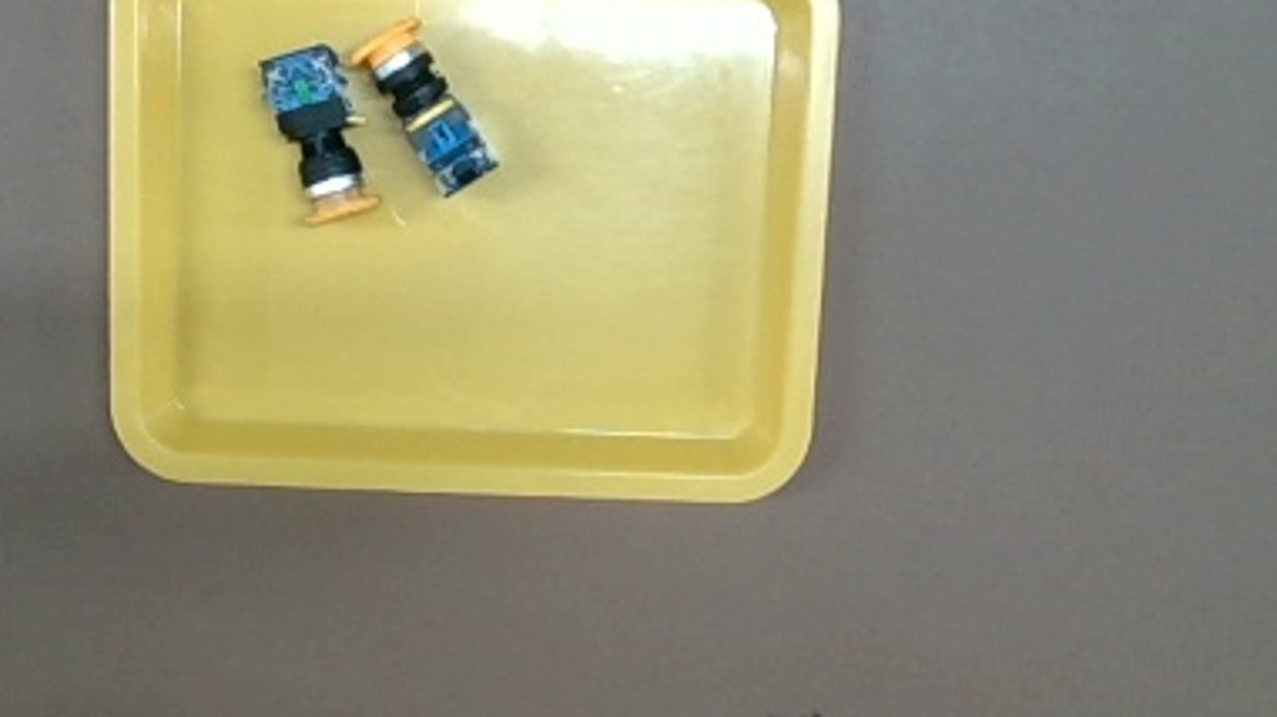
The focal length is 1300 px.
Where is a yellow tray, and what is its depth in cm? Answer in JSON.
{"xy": [591, 326], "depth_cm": 63.6}
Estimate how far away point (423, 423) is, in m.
0.64
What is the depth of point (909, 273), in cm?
62.9
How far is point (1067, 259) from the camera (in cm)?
62.7
